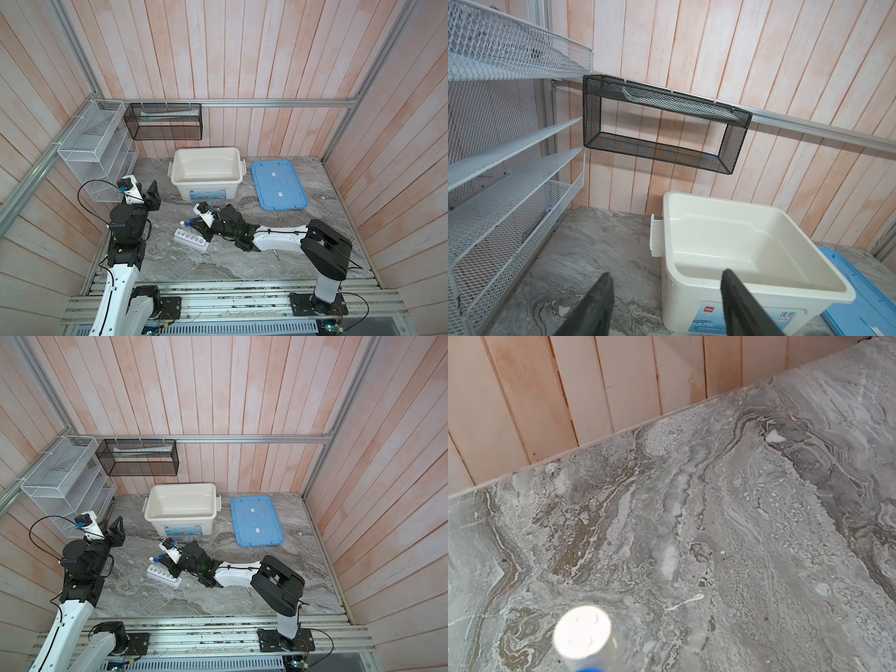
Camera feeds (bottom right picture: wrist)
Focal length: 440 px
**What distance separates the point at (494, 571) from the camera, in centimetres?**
About 35.8 centimetres

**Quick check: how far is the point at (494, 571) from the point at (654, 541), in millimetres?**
About 136 millimetres

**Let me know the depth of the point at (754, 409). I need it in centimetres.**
About 48.8 centimetres

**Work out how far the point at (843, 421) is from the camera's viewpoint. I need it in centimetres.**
About 45.1 centimetres

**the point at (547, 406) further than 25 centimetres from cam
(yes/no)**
Yes

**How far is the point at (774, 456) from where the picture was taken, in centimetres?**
About 42.3 centimetres

